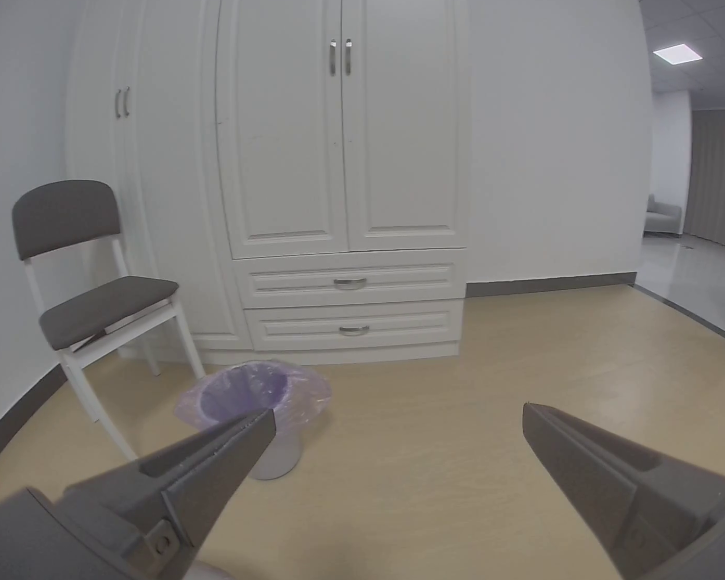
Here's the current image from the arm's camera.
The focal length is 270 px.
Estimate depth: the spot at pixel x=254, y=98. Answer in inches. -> The spot at pixel x=254, y=98 has a depth from the camera of 26.7 in.
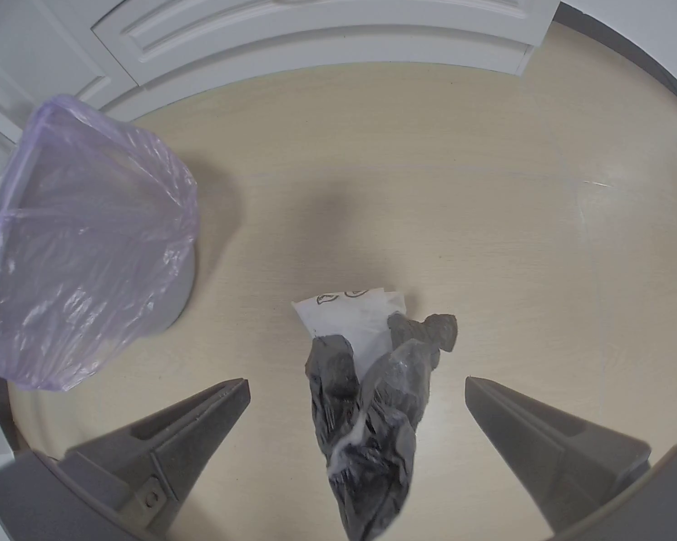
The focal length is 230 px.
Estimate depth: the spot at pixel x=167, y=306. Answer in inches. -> The spot at pixel x=167, y=306 has a depth from the camera of 10.0 in.
